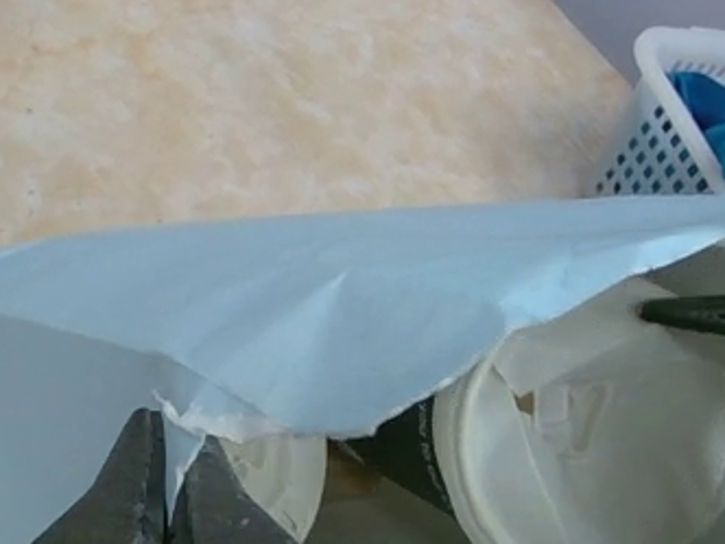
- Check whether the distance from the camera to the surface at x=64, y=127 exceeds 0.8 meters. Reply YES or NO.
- NO
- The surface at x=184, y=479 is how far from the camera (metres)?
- about 0.111 meters
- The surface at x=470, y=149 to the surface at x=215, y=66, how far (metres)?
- about 0.176 meters
